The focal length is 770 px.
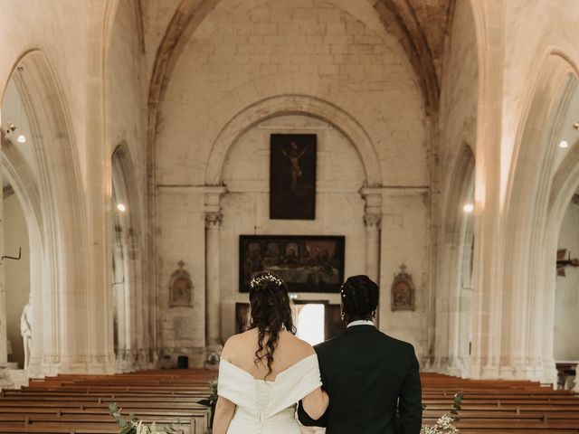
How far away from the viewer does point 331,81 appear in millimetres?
21250

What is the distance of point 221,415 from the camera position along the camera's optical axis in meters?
3.72

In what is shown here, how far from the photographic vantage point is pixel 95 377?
42.7ft

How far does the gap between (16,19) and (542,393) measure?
8.64m

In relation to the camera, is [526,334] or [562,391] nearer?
[562,391]

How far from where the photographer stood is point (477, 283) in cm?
1342

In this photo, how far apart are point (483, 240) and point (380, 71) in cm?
906

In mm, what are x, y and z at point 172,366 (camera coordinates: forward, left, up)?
(20688, 3167, -4047)

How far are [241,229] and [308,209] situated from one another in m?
1.99

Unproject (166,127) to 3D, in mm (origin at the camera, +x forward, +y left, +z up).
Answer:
(21156, 3389, 2488)

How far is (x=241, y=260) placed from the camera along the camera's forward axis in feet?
70.1

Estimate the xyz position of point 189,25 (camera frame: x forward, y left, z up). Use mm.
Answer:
(20625, 2694, 5157)

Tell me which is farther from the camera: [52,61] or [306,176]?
[306,176]

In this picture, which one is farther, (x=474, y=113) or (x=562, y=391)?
(x=474, y=113)

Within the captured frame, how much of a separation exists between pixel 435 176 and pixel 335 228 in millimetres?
3118

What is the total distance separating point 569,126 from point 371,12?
24.1 ft

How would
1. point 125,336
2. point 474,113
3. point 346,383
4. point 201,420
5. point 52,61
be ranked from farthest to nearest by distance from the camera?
point 125,336, point 474,113, point 52,61, point 201,420, point 346,383

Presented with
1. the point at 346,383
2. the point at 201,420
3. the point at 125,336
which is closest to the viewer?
the point at 346,383

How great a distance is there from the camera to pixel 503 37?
13.4 meters

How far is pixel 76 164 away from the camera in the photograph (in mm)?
13812

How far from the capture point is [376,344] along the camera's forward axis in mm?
3473

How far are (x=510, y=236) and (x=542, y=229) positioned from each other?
2149mm

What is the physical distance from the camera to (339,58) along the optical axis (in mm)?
21250
